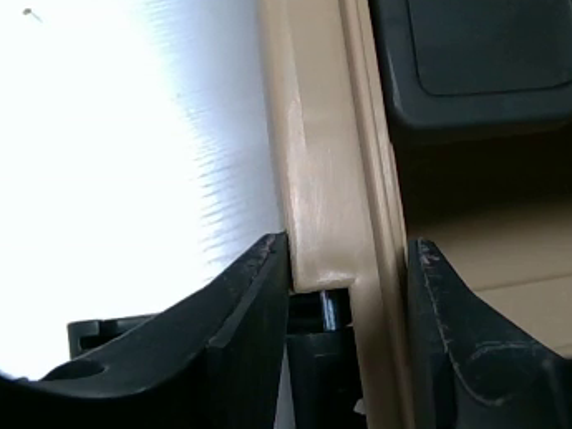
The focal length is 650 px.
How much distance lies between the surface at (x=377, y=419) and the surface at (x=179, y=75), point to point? 22 centimeters
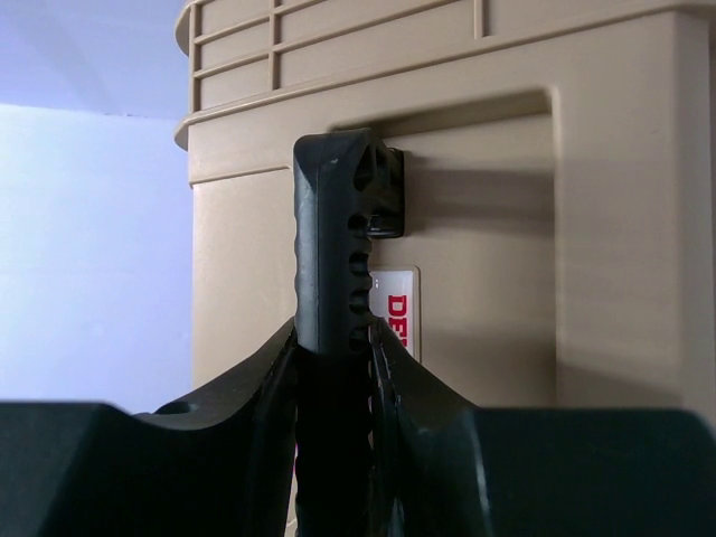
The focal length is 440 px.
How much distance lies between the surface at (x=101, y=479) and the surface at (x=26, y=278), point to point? 97 centimeters
